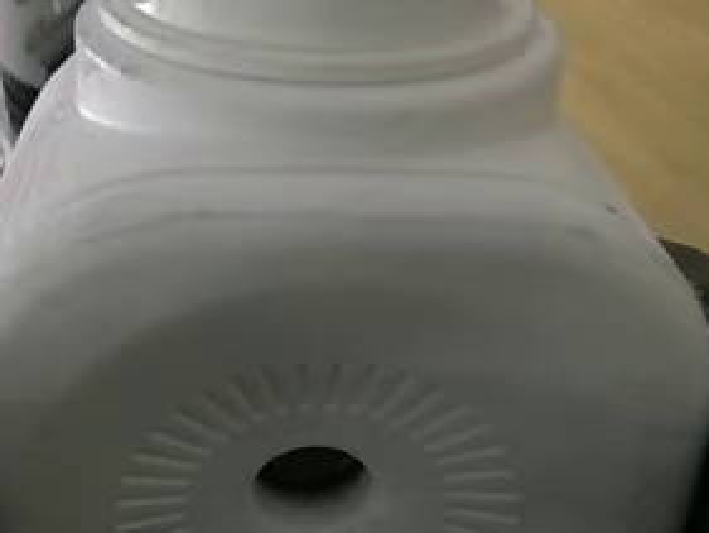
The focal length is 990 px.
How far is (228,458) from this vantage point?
2.80 inches

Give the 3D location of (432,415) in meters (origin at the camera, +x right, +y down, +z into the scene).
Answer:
(0.005, 0.010, 0.071)

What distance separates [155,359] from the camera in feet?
0.209

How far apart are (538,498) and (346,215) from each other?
2.7 cm

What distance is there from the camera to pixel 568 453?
73mm

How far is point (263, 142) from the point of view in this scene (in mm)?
64

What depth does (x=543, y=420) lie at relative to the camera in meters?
0.072

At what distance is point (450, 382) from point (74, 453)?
2.6cm

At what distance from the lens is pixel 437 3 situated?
6.7 cm

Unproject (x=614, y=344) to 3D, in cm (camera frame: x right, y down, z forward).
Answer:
(1.7, 0.5, 6.9)

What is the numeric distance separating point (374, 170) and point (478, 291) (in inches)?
0.40

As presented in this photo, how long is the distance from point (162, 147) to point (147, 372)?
0.59 inches

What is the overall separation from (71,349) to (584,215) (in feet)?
0.112

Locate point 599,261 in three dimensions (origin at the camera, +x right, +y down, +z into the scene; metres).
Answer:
(0.015, 0.000, 0.066)

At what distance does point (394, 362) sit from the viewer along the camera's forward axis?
0.068m

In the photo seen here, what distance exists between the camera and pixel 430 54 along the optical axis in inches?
2.62

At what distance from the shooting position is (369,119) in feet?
0.212
